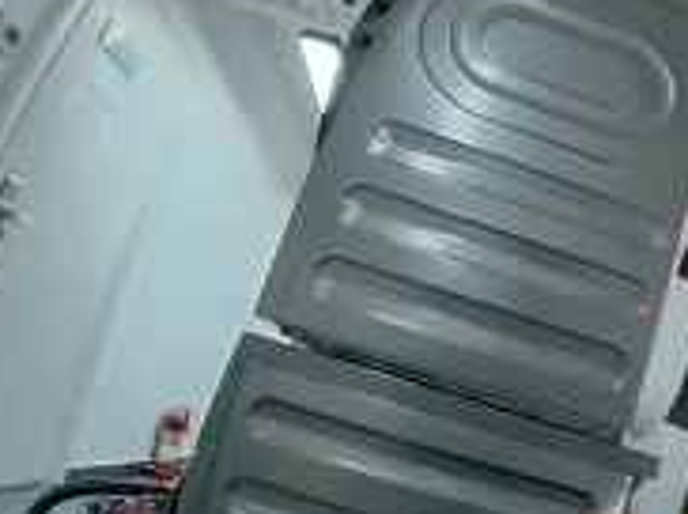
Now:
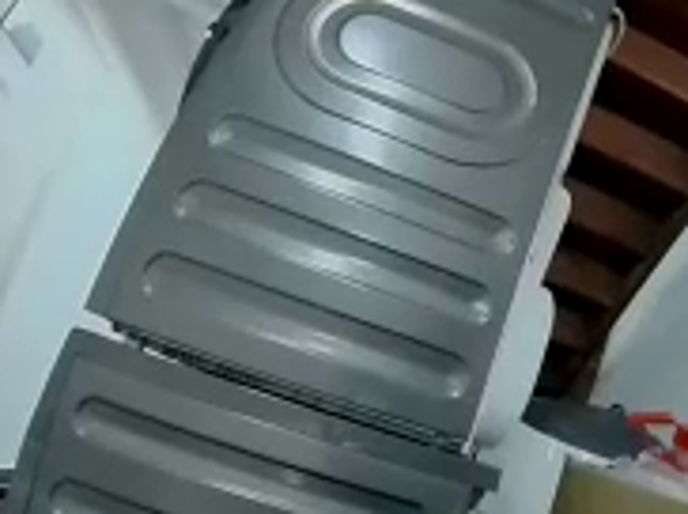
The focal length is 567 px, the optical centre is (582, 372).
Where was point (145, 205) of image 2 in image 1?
[308, 212]
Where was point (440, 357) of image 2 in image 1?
[600, 350]
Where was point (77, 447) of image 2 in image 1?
[253, 447]
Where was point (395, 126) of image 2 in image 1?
[540, 126]
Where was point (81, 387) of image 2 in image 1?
[255, 389]
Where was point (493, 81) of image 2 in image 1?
[631, 78]
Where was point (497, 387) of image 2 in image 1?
[654, 378]
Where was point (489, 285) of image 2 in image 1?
[644, 280]
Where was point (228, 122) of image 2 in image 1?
[384, 128]
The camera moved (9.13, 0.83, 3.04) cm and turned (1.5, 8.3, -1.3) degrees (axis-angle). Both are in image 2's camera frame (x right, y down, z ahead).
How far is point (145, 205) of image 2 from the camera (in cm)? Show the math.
Match in image 1: (308, 212)
Lens distortion: too large to triangulate
Estimated depth ≈ 54.9 cm
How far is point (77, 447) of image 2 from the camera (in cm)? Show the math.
Match in image 1: (253, 447)
Lens distortion: too large to triangulate
Estimated depth ≈ 50.0 cm
